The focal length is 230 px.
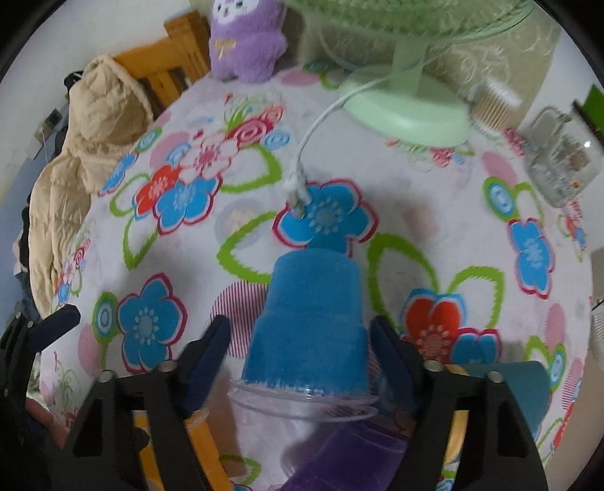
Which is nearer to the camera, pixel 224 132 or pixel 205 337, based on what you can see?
pixel 205 337

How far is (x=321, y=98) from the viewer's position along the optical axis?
0.777ft

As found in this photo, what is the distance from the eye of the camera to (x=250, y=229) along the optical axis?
0.600 ft

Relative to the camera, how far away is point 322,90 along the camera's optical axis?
244 mm

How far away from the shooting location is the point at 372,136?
0.675 ft

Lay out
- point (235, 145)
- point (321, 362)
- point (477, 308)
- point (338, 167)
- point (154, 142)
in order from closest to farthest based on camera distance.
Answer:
point (321, 362), point (477, 308), point (338, 167), point (235, 145), point (154, 142)

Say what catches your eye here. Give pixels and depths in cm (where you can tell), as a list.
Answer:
- teal cup [530, 392]
- blue cup [313, 321]: 9.6 cm

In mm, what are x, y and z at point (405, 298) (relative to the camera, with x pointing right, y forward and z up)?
(75, 152, -28)

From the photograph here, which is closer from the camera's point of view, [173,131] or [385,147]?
[385,147]

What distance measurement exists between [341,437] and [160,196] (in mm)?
262

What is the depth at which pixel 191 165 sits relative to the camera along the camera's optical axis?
0.722 feet

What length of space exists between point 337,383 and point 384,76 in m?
0.316

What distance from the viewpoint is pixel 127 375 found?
150 millimetres

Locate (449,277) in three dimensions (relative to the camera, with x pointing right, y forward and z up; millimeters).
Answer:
(115, 152, -15)

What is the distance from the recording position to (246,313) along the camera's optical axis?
0.161m

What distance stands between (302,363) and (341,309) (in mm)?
32

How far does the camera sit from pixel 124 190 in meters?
0.227

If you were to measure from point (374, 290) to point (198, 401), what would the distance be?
12.9 centimetres
